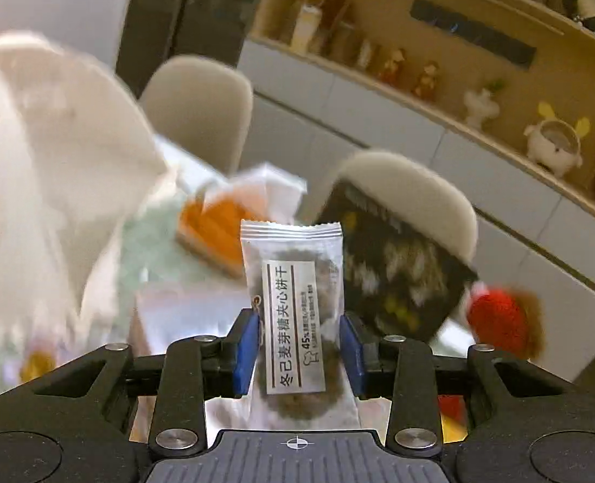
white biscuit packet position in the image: <293, 299>
